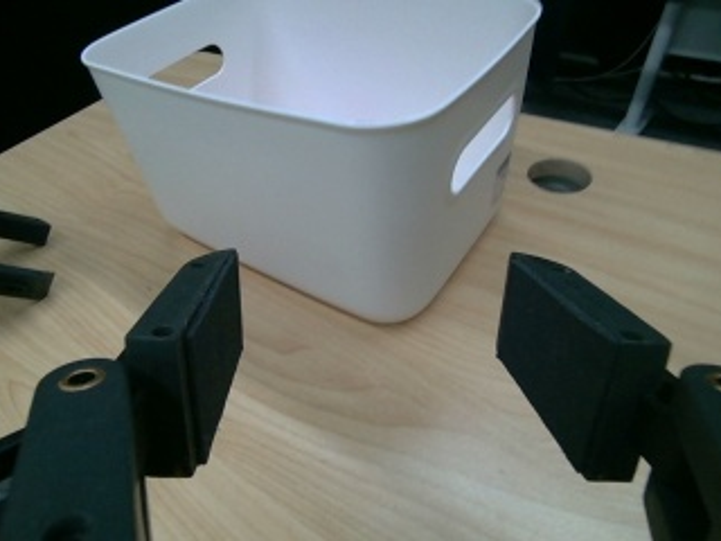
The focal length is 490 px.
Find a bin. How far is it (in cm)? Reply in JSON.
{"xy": [305, 190], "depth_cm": 25.2}
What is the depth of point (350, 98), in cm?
41.7
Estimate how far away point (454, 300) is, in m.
0.324
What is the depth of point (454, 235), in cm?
29.0
